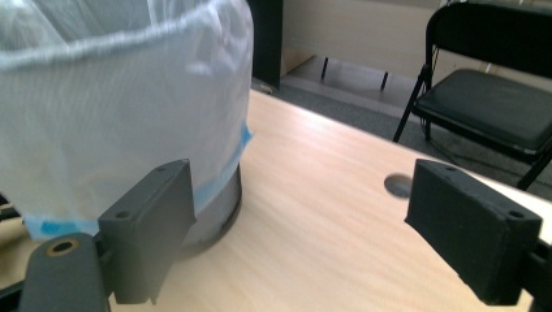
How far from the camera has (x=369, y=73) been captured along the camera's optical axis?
6.906ft

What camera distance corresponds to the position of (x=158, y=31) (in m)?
0.16

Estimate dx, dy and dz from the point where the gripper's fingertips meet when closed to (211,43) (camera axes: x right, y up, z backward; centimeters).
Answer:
(-5.1, 8.1, -7.5)

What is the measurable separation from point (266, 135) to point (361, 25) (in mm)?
1355

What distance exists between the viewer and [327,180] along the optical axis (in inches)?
17.09

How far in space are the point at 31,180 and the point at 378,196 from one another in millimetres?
381

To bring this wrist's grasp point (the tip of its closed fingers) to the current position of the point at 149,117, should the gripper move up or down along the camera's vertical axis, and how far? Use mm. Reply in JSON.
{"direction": "up", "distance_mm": 32}

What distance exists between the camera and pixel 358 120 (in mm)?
1682

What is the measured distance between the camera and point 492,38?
2.534ft

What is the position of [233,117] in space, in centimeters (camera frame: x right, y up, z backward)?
(-3.5, 3.2, -24.0)

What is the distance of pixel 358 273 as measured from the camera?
0.32m

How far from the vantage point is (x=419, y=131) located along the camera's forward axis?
5.074ft

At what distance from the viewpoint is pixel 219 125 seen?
22.8cm

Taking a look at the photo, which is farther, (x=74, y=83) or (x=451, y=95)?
(x=451, y=95)

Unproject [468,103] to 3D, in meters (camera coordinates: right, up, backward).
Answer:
(0.677, 0.184, -0.988)

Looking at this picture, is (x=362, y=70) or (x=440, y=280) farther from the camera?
(x=362, y=70)

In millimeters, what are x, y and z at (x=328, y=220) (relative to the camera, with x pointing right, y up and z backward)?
(71, -87, -380)

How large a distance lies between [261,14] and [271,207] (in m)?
1.23

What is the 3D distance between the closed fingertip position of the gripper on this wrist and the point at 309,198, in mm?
306

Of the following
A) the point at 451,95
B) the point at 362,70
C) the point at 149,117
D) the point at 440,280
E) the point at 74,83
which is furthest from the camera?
the point at 362,70

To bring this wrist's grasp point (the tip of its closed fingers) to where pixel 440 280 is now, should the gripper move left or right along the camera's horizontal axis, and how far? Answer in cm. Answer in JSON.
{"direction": "right", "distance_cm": 17.6}

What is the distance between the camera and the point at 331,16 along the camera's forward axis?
1.65m

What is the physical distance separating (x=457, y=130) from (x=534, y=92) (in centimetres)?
36.1

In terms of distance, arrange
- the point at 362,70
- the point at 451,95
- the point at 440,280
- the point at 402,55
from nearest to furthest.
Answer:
the point at 440,280, the point at 451,95, the point at 402,55, the point at 362,70

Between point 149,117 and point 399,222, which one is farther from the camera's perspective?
point 399,222

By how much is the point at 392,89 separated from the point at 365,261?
182.6 centimetres

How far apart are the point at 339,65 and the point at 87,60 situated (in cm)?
226.6
